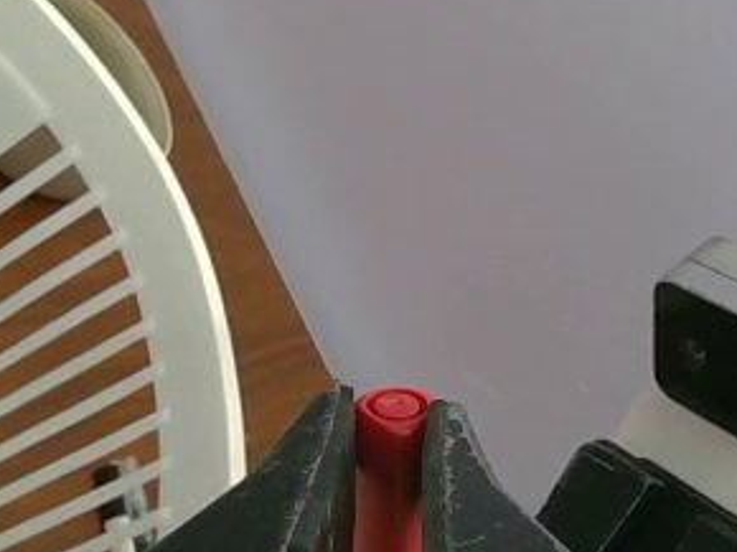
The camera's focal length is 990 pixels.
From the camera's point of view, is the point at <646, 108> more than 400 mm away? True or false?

true

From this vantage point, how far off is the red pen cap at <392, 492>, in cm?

That's 14.1 cm.

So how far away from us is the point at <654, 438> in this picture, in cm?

24.8 cm or so.

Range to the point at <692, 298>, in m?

I'd estimate 0.228 m.

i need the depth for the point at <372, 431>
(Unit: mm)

138 mm.

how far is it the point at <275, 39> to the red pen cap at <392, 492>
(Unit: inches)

Looks like 31.6 in.

